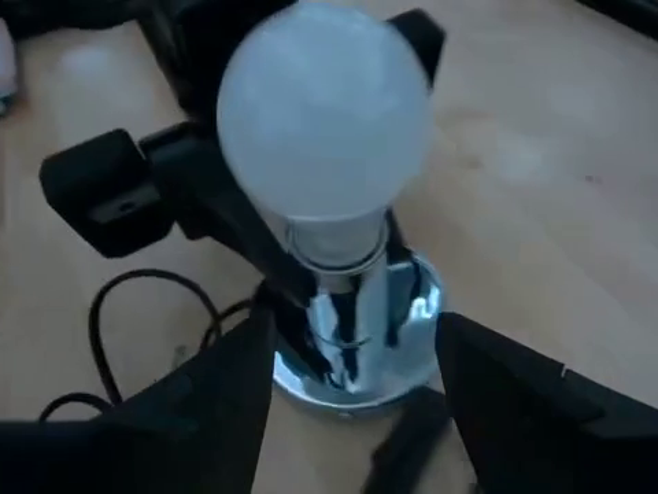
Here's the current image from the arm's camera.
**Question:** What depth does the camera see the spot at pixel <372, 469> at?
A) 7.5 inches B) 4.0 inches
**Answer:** A

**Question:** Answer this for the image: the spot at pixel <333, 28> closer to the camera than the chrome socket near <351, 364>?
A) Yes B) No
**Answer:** A

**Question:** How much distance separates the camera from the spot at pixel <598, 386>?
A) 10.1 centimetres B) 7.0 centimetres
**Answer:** B

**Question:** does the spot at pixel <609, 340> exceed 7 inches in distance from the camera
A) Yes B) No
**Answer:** A

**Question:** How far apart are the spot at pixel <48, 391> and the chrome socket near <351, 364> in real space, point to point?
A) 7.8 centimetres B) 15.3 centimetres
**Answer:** B

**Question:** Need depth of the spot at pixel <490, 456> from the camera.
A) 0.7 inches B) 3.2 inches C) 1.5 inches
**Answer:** B

